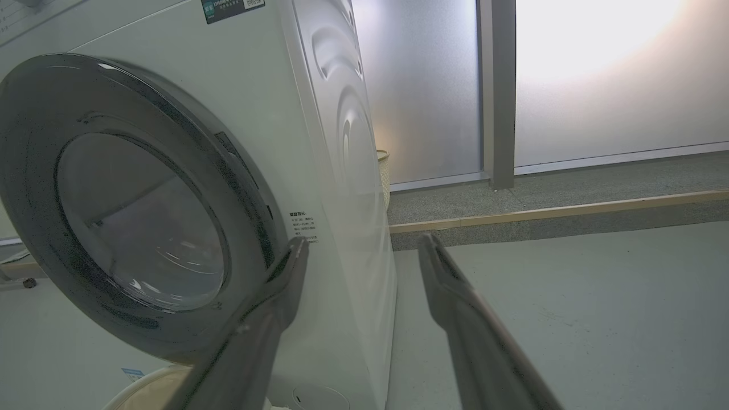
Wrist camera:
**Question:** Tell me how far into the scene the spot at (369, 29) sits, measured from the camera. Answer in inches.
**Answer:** approximately 46.6in

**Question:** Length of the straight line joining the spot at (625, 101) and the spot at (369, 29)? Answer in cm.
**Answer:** approximately 112.8cm

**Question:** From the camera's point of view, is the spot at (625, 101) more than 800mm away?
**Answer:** yes

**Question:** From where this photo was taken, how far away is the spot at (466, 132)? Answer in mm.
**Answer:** approximately 1307mm

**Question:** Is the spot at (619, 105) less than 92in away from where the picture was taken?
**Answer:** yes

